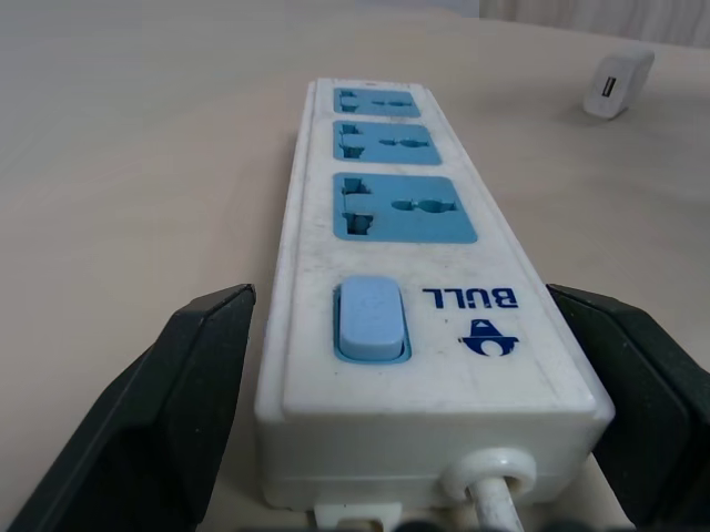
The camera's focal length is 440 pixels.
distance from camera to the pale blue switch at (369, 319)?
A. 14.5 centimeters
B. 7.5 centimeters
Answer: B
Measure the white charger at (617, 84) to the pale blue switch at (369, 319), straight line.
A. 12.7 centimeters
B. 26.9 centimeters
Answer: B
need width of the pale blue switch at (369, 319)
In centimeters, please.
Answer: 1.1 centimeters
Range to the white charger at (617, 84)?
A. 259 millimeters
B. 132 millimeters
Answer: A
